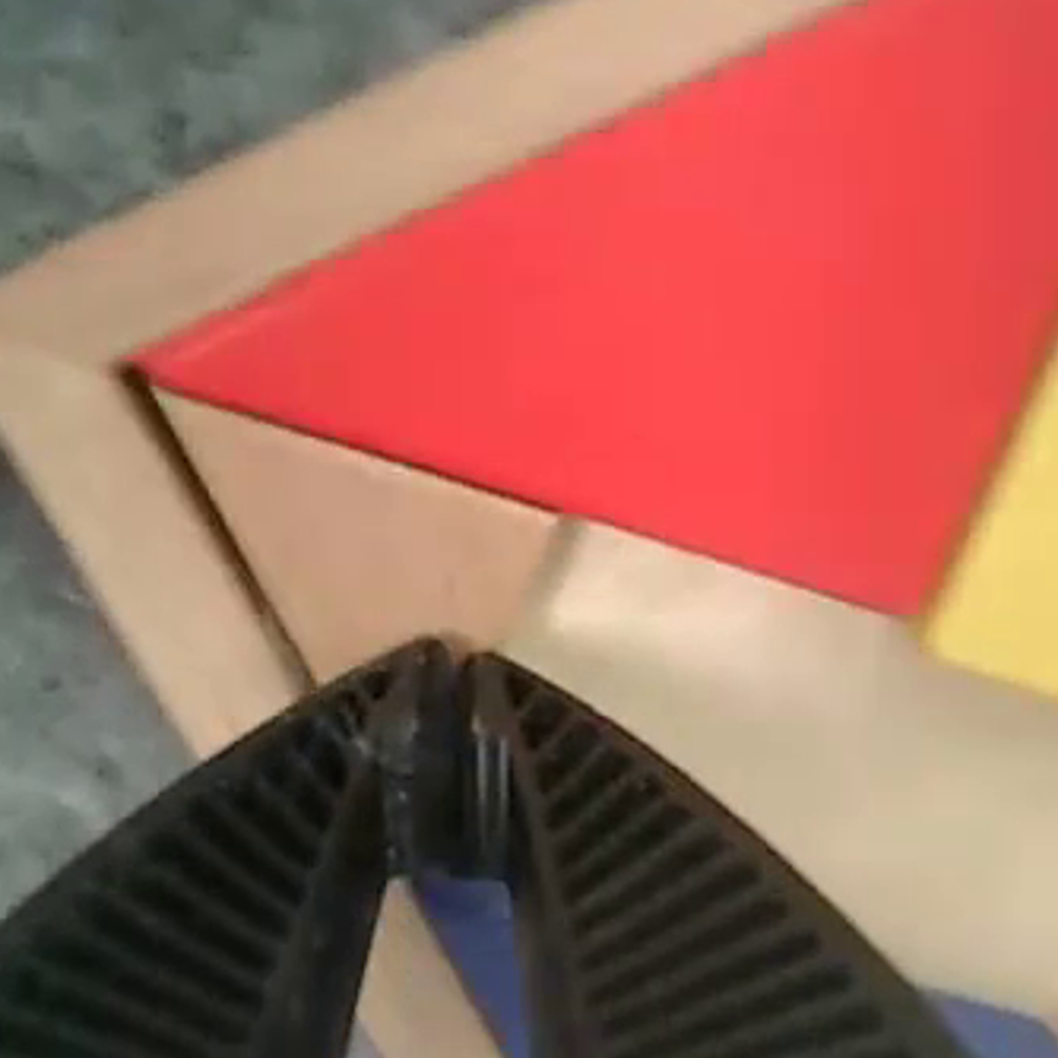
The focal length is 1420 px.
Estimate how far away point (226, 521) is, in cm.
12.1
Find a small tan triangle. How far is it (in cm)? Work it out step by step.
Pixel: (375, 555)
Opposite edges: (296, 645), (357, 455)
Size in pixels = √((357 − 296)² + (645 − 455)²) = 200 px
Actual size ≈ 1.8 cm
Distance = focal length × actual size / size in pixels = 1420 × 1.8 / 200 = 12.8 cm
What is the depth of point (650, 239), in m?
0.116
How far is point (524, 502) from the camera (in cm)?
12.3
